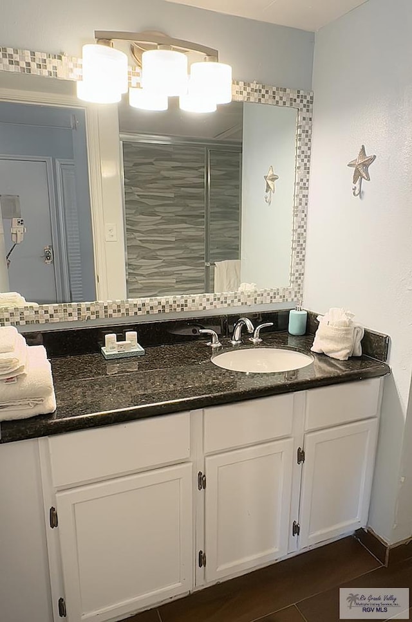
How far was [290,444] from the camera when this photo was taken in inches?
59.7

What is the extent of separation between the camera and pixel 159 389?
134 centimetres

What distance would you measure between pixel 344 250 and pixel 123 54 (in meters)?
1.11

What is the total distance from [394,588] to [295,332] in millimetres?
1054

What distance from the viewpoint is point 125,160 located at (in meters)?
1.67

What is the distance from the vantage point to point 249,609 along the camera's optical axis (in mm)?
1498

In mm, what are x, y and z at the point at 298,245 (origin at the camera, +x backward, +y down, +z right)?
(-2004, -309, 435)

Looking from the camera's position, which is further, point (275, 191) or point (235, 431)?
point (275, 191)

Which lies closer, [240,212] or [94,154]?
[94,154]

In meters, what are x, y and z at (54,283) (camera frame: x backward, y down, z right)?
(-1.64, -0.10, -0.58)

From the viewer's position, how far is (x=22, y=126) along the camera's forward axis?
150cm

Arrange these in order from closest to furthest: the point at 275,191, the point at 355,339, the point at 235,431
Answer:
the point at 235,431
the point at 355,339
the point at 275,191

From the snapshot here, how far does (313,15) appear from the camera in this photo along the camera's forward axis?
1.67 metres

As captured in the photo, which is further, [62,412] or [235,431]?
[235,431]

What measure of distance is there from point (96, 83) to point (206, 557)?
5.50 ft

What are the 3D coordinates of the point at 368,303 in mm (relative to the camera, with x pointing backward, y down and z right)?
(-1676, -30, 640)

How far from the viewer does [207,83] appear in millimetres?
1544

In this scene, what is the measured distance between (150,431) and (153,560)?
0.47m

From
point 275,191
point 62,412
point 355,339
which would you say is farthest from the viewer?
point 275,191

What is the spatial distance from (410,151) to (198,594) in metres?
1.73

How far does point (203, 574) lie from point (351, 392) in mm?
835

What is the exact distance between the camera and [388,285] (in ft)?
5.17

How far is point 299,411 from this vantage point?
4.94 feet
